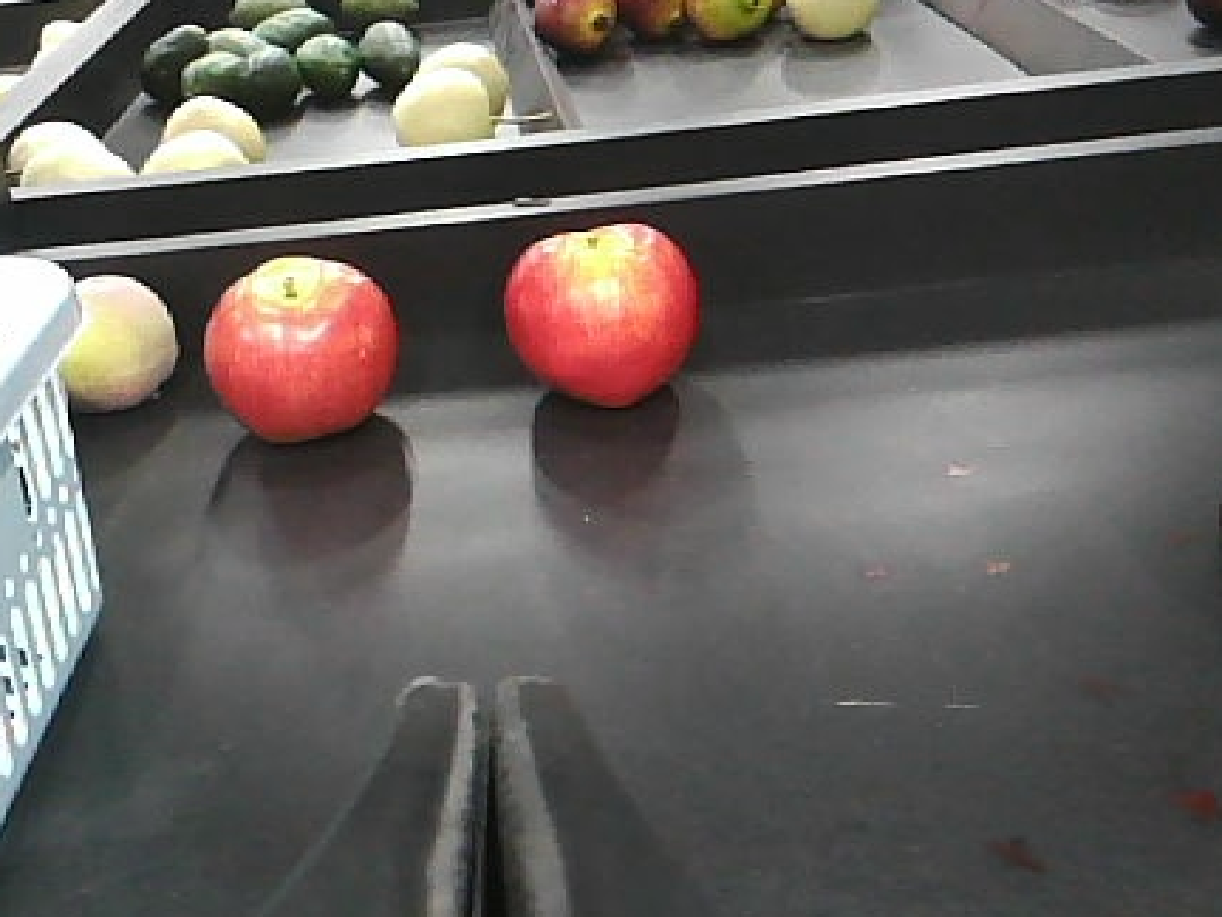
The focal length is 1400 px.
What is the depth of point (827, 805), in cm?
46.0
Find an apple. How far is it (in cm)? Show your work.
Location: (304, 341)
Opposite edges: (205, 348), (397, 348)
Size in the image = 397 - 205 = 192 px
Actual size ≈ 9.6 cm
Distance = focal length * actual size / size in the image = 1400 * 9.6 / 192 = 70.0 cm
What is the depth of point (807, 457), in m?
0.663
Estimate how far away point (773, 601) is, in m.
0.562
